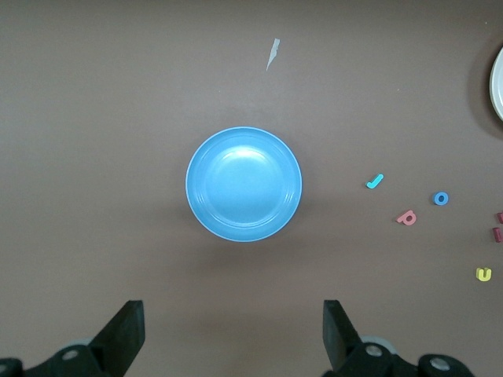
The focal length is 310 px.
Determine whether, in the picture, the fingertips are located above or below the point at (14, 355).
above
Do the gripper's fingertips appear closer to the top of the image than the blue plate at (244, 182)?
no
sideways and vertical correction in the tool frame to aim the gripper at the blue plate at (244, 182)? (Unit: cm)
0.8 to the left, 4.6 up
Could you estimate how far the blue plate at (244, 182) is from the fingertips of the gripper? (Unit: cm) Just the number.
38.1
